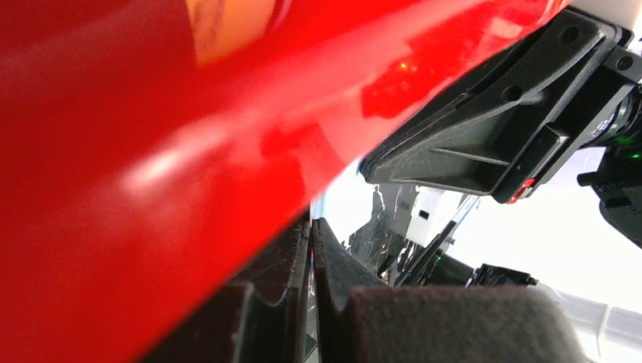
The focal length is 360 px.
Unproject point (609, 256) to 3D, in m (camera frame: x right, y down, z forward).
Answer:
(0.531, 0.139, 0.658)

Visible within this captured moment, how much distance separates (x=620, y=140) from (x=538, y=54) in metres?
0.114

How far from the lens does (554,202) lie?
68.1cm

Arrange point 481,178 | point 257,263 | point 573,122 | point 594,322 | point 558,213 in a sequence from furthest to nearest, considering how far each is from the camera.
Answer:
point 558,213 > point 594,322 > point 481,178 > point 573,122 > point 257,263

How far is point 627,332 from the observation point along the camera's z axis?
38.7 cm

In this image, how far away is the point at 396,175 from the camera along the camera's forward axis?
7.60 inches

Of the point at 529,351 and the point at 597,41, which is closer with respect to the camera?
the point at 529,351

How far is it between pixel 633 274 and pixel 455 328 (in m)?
0.841

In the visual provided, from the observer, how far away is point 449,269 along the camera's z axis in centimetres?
53.9

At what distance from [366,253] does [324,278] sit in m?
0.215

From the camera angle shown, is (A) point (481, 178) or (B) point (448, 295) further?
(A) point (481, 178)

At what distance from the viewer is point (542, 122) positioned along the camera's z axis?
178 mm

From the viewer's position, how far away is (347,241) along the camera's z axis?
0.242 metres

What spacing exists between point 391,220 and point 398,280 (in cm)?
14.7

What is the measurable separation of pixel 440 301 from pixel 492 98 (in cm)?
16.6

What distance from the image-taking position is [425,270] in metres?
0.533

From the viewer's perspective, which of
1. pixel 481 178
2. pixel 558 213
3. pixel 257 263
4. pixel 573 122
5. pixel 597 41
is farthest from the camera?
pixel 558 213

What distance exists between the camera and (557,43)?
0.538 feet

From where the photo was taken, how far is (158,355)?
3.1 cm

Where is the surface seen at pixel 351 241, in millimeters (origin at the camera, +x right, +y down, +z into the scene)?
(21, 41, 249)

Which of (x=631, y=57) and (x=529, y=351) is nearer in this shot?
(x=529, y=351)

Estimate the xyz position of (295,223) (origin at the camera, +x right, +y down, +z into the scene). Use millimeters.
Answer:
(-9, 16, 133)

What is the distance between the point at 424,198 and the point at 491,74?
0.614ft
